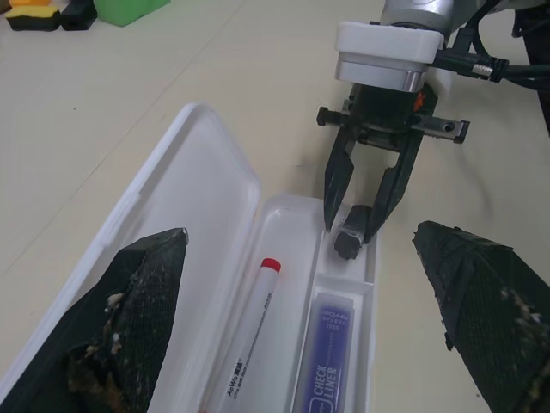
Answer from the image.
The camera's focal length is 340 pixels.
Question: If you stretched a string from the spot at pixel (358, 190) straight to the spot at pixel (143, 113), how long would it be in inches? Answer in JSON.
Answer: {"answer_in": 9.4}

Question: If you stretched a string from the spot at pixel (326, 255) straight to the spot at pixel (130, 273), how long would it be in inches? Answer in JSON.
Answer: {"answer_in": 7.2}

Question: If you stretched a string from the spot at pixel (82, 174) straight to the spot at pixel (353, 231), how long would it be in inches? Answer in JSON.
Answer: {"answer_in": 9.7}

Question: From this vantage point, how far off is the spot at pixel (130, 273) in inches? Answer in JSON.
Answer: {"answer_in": 2.8}

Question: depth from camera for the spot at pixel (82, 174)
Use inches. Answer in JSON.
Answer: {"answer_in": 12.0}

